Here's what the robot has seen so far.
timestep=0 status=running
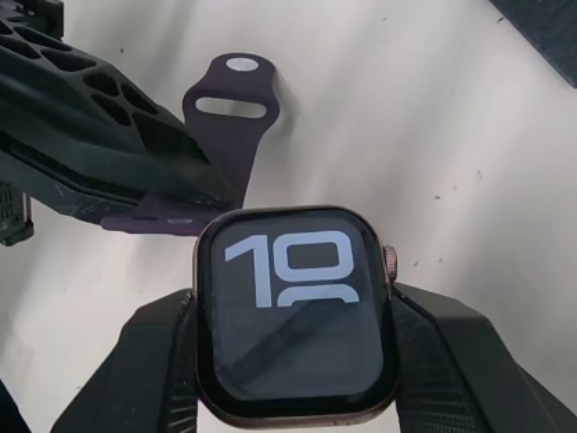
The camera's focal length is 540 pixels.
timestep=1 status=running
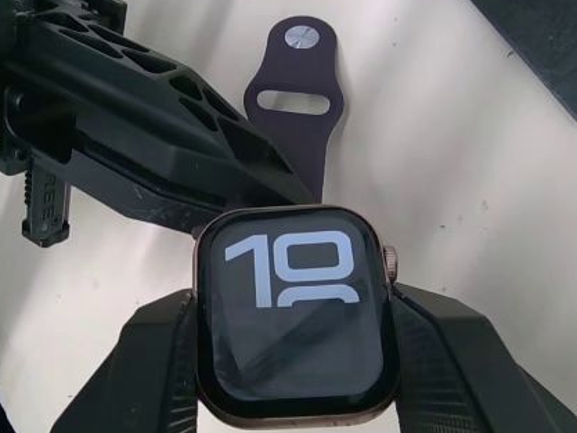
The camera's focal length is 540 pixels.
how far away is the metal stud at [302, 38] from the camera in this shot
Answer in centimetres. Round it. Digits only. 18
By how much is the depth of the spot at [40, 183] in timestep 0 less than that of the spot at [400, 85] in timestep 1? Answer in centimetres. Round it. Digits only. 5
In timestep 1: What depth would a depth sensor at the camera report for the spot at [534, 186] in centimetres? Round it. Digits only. 14
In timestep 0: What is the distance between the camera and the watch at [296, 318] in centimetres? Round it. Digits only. 9
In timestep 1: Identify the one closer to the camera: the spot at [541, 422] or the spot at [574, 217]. spot at [541, 422]
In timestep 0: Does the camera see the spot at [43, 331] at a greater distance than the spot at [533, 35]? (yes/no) Yes
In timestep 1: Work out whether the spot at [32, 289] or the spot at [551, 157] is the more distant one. spot at [32, 289]
